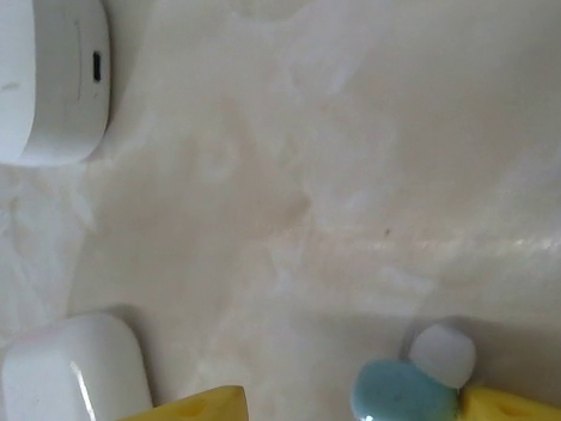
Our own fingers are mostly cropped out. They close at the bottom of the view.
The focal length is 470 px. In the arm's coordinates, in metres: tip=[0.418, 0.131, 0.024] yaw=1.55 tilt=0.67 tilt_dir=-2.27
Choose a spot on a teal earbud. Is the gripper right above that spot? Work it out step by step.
Teal earbud: at (403, 401)
Going straight down, the gripper lands at: (352, 410)
Offset right in the image ≈ 0.012 m
Offset up in the image ≈ 0.005 m
Image right, in the arm's axes = (cos(yaw), sin(yaw)) = (cos(1.55), sin(1.55)) = (0.021, 1.000)
Image up, in the arm's axes = (-sin(yaw), cos(yaw)) = (-1.000, 0.021)
Move = offset right * image right + offset up * image up = 0.012 * (0.021, 1.000) + 0.005 * (-1.000, 0.021) = (-0.005, 0.012) m
Target = tip + move = (0.418, 0.131) + (-0.005, 0.012) = (0.413, 0.143) m
Distance to move = sqrt((-0.005)^2 + 0.012^2) = 0.013 m
Lined up (within 0.02 m)? 0.013 < 0.02, so yes
